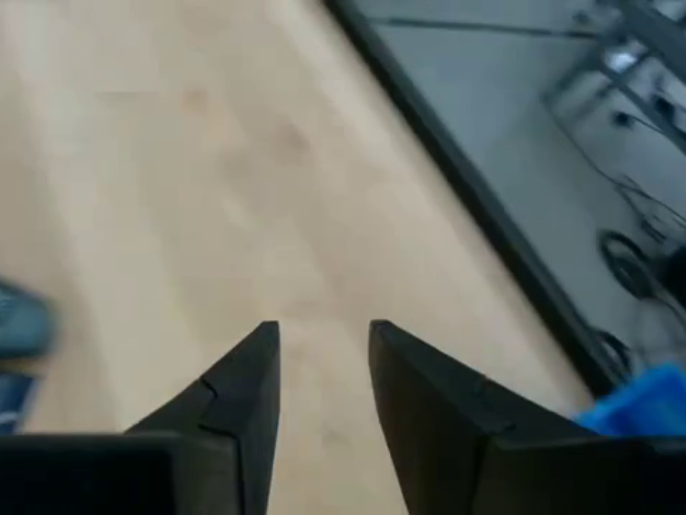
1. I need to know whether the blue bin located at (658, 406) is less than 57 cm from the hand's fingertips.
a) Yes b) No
a)
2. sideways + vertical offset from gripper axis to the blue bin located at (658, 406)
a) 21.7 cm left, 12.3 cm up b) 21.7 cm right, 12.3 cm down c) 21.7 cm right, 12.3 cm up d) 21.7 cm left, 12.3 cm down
b)
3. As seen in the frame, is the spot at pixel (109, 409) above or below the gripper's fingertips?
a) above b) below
b)
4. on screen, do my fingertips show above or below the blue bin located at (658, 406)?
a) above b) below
a)
